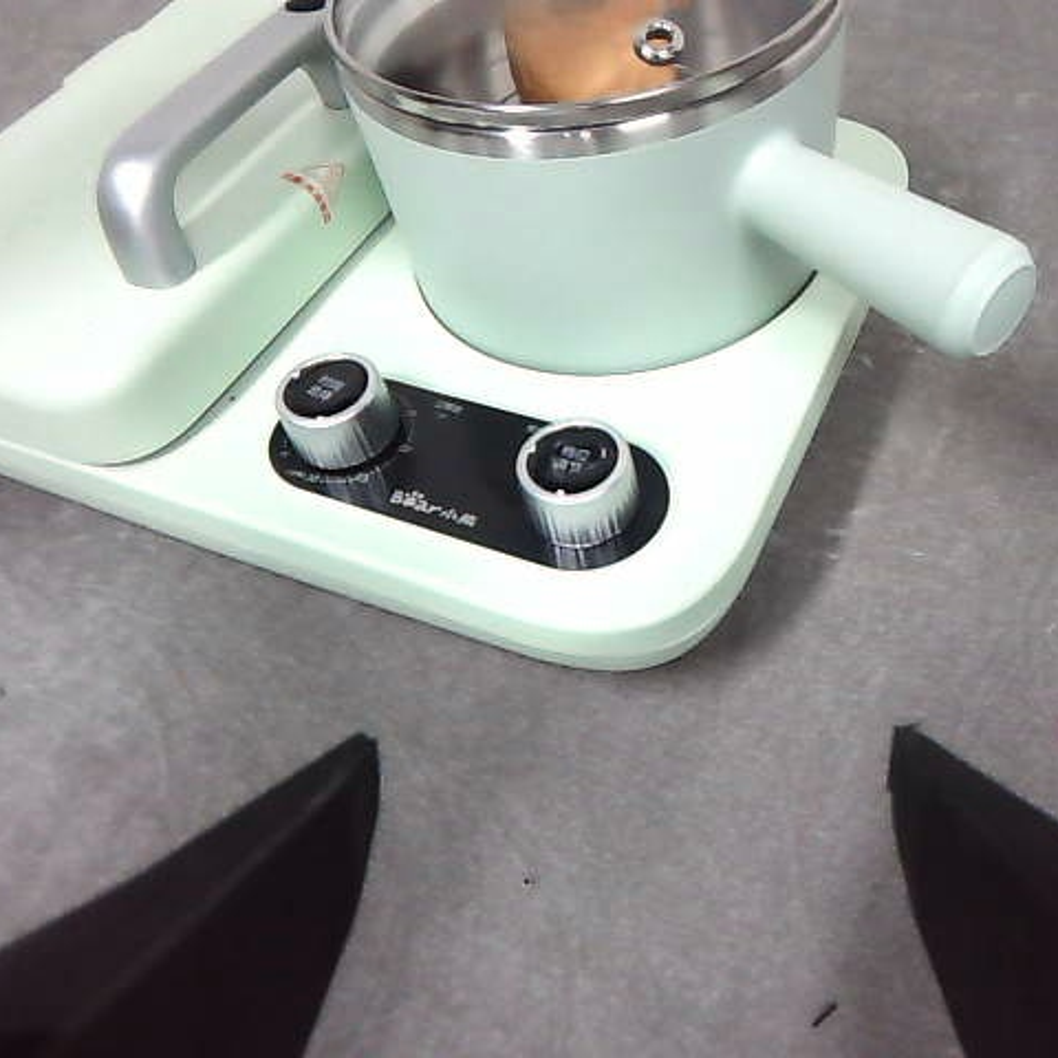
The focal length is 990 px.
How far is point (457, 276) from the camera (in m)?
0.319
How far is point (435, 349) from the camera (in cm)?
34.6
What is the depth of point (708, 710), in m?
0.310
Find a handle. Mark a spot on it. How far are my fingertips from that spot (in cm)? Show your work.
Where the fingertips would meet: pixel (636, 764), depth ~ 12.3 cm
Handle: pixel (951, 276), depth ~ 24.1 cm
Ahead = object depth - fingertip depth = 24.1 - 12.3 = 11.8 cm
Right of the fingertips ~ 7.7 cm
Down from the fingertips ~ -9.0 cm
Straight-line distance = sqrt(ahead**2 + right**2 + down**2) = sqrt(11.8**2 + 7.7**2 + (-9.0)**2) = 16.7 cm
